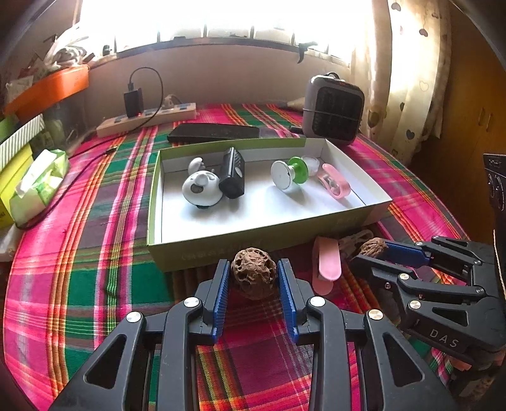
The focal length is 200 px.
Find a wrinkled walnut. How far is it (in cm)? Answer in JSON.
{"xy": [254, 272], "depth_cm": 10.4}
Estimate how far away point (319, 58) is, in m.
0.479
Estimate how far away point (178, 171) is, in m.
0.234
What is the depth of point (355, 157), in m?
0.327
